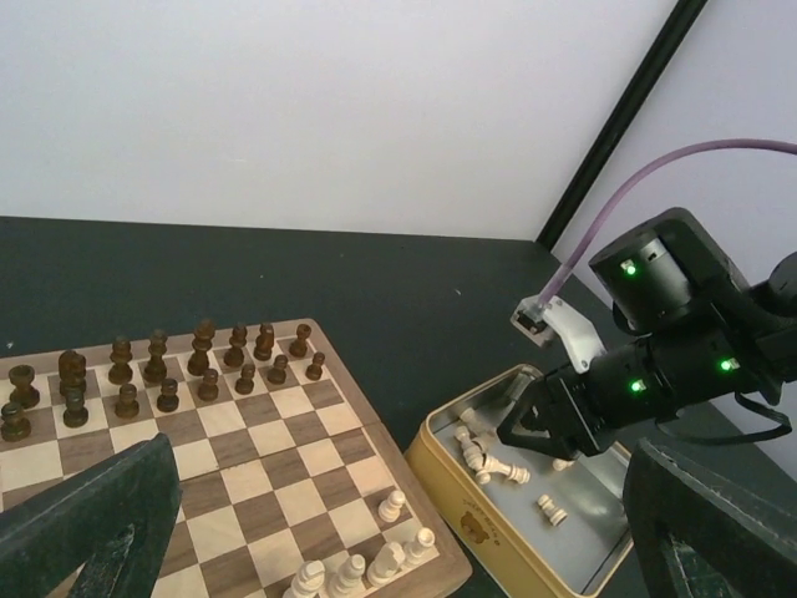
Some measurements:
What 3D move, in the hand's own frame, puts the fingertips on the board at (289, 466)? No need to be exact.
left: 9 cm, down: 20 cm and forward: 21 cm
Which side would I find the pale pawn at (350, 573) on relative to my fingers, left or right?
left
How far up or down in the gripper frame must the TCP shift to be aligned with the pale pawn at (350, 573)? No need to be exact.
down: 20 cm
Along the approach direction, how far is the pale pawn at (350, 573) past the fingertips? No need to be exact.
around 12 cm
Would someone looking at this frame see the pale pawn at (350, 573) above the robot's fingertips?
no
